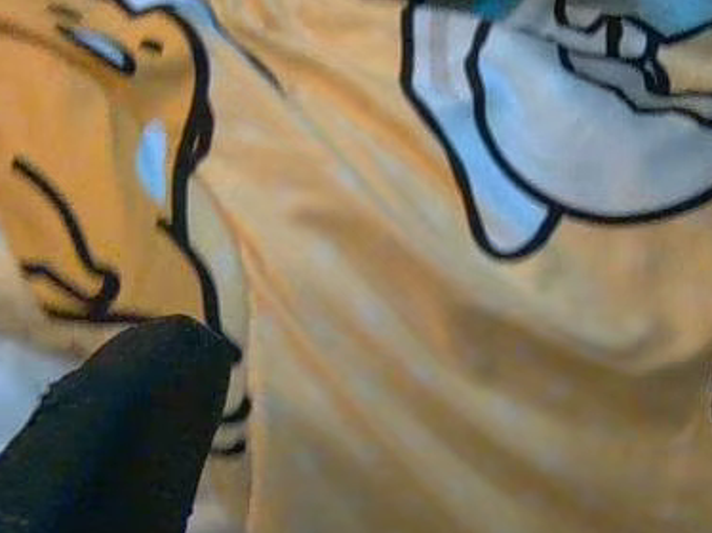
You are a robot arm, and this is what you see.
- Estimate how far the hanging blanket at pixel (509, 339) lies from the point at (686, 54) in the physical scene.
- 16.6 centimeters
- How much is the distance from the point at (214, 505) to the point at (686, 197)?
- 24.3 centimeters
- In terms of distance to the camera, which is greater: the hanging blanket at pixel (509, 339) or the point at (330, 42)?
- the point at (330, 42)
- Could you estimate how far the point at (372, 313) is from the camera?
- 30.3 centimeters
